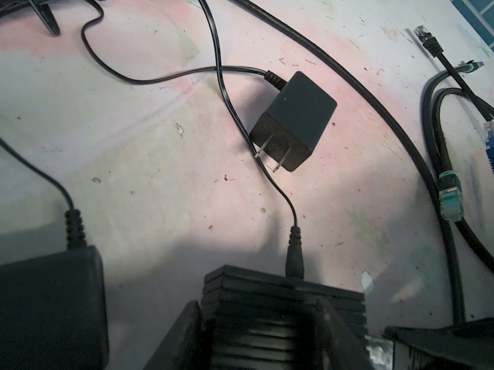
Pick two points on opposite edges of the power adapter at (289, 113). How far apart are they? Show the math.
Physical size ~ 5.5 cm
Endpoints: (267, 154), (308, 78)
Size in pixels = sqrt((308 - 267)**2 + (154 - 78)**2) = 86 px
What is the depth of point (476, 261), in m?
0.199
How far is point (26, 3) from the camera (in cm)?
13.0
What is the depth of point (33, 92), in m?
0.120
